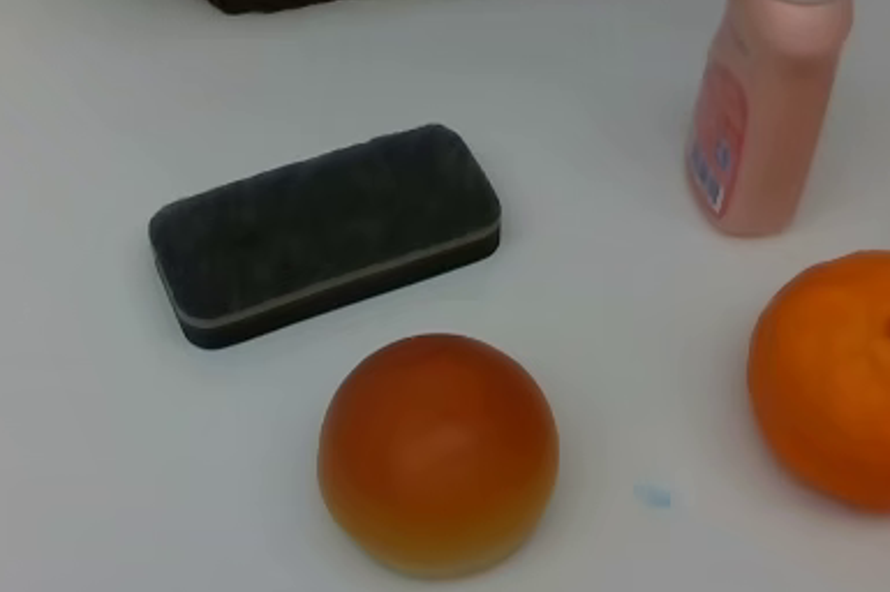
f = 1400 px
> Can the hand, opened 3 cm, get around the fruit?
no
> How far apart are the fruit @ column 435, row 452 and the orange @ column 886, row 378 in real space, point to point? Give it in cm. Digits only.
11
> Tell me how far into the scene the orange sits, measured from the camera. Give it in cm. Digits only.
35
